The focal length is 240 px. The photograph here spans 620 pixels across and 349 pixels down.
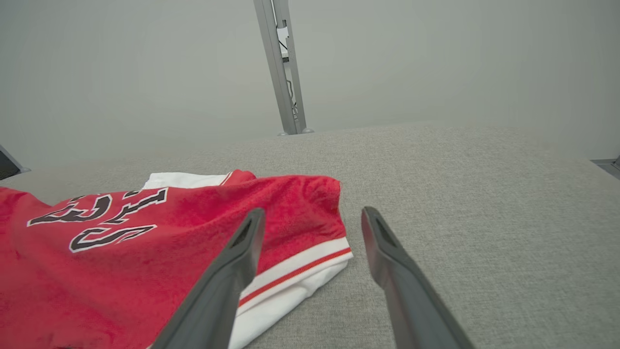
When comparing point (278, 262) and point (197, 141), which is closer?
point (278, 262)

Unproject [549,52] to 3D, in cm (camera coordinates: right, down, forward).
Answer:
(54.8, -27.8, 51.8)

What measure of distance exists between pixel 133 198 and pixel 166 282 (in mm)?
86

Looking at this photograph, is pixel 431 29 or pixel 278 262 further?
pixel 431 29

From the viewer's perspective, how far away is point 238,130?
2.245 ft

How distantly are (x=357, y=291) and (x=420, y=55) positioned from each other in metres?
0.572

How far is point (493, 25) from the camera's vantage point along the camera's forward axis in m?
0.502

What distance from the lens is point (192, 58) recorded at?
0.571 metres

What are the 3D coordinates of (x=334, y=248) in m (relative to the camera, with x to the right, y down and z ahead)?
(0.019, 0.054, 0.173)

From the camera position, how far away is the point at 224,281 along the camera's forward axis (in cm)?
7.0

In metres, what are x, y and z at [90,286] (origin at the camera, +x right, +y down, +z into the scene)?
(-0.155, 0.080, 0.163)

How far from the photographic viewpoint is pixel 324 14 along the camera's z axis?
0.518 meters

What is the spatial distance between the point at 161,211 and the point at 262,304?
102 mm

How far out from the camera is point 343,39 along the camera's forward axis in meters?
0.545

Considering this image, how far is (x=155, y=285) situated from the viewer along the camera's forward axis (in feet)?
0.526

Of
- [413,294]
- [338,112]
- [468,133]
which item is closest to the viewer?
[413,294]

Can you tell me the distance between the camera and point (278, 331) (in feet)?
0.507

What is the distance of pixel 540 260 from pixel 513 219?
0.136 feet

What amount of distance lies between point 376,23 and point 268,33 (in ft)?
0.792

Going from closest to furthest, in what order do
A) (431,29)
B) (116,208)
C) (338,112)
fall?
(116,208)
(431,29)
(338,112)

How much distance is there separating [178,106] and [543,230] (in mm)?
746

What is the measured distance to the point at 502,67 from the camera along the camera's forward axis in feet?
1.806

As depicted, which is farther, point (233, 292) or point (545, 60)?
point (545, 60)
